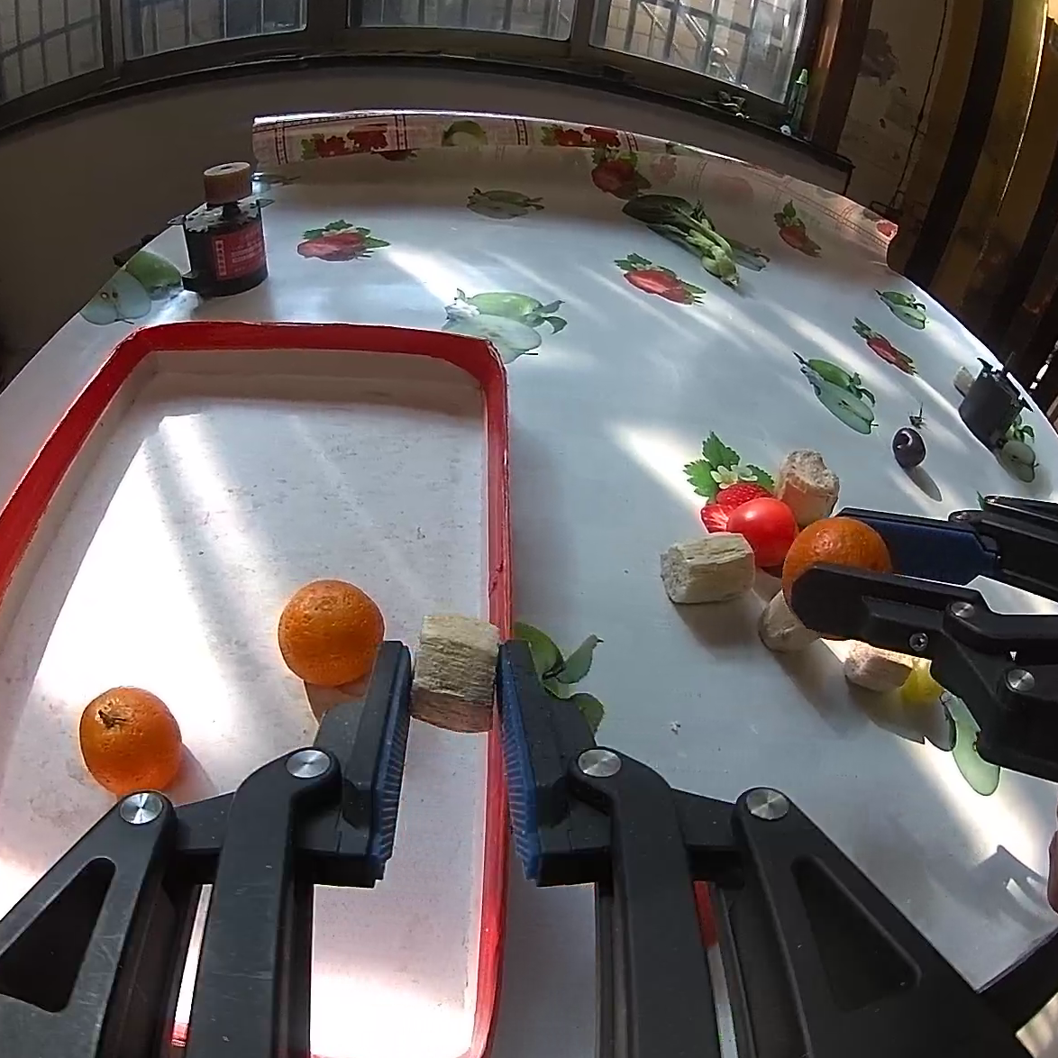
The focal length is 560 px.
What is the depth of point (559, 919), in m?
0.136
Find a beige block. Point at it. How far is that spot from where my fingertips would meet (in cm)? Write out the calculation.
Where the fingertips would meet: at (449, 658), depth ≈ 13.1 cm
Beige block: at (454, 673), depth ≈ 11.3 cm
Forward = object depth - fingertip depth = 11.3 - 13.1 = -1.8 cm
Right of the fingertips ≈ 0.1 cm
Down from the fingertips ≈ -0.2 cm
Distance = √(forward² + right² + down²) = √((-1.8)² + 0.1² + (-0.2)²) = 1.8 cm
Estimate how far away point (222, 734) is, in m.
0.165
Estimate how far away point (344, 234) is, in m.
0.431
